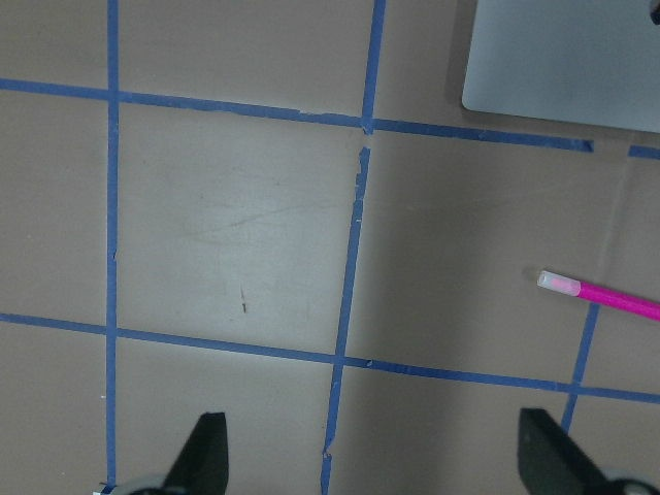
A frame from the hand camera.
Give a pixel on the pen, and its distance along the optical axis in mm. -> [597, 294], 448 millimeters
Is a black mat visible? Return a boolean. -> false
